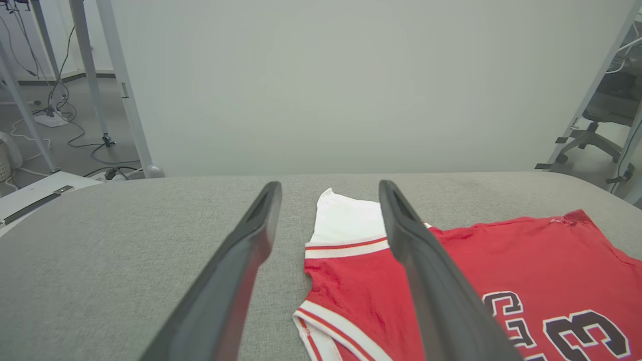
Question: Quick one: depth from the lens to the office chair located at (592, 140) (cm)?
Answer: Approximately 140.2 centimetres.

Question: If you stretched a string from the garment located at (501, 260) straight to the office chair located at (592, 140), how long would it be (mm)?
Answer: Approximately 1861 millimetres.

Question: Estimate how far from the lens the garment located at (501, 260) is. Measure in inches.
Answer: Approximately 10.7 inches.

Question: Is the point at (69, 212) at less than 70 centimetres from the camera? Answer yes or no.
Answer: Yes.

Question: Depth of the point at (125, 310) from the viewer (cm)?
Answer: Approximately 19.7 centimetres.

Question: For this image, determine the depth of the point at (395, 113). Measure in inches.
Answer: Approximately 22.5 inches.

